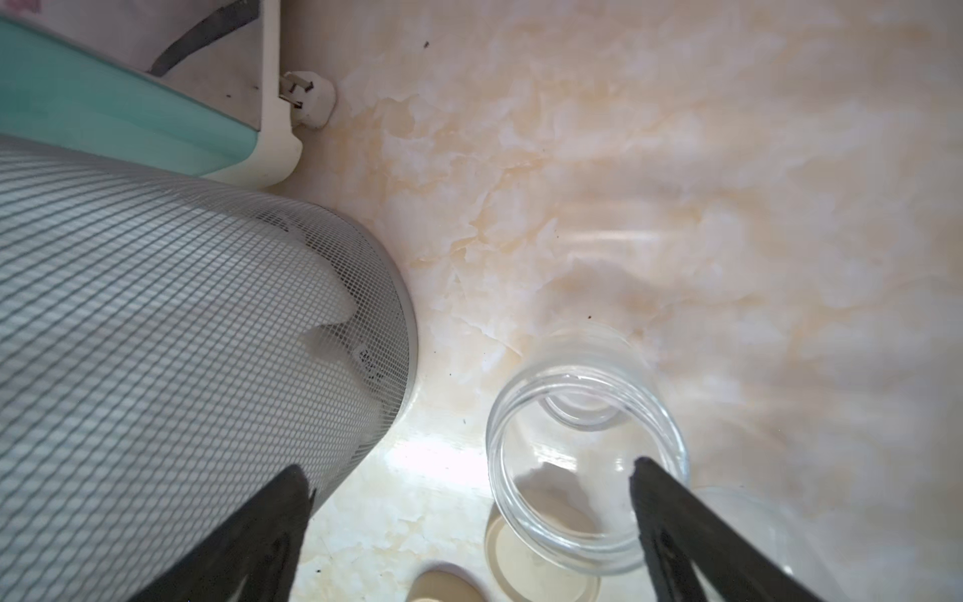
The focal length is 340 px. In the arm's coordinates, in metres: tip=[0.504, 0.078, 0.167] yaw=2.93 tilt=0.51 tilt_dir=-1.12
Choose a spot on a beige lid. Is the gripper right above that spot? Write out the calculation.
Beige lid: at (529, 580)
Spot straight below the gripper: (541, 352)
Offset right in the picture ~ -0.003 m
Offset up in the picture ~ -0.155 m
Picture right, in the arm's axes = (cos(yaw), sin(yaw)) = (cos(2.93), sin(2.93)) = (-0.978, 0.210)
Picture up, in the arm's axes = (-sin(yaw), cos(yaw)) = (-0.210, -0.978)
Move = offset right * picture right + offset up * picture up = -0.003 * (-0.978, 0.210) + (-0.155) * (-0.210, -0.978) = (0.035, 0.151) m
New position = tip + move = (0.504, 0.078) + (0.035, 0.151) = (0.539, 0.229) m
Distance to move = sqrt(0.035**2 + 0.151**2) = 0.155 m
Lined up (within 0.02 m)? 0.155 >= 0.02, so no
